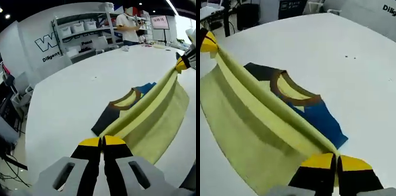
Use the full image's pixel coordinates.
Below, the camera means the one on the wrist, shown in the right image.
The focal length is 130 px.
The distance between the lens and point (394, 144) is 22.6 cm.
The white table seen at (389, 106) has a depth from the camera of 30.0 cm.
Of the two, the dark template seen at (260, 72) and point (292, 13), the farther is point (292, 13).
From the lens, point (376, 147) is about 22.5 cm away.
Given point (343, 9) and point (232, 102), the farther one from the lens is point (343, 9).
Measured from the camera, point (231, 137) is 21.7 cm away.
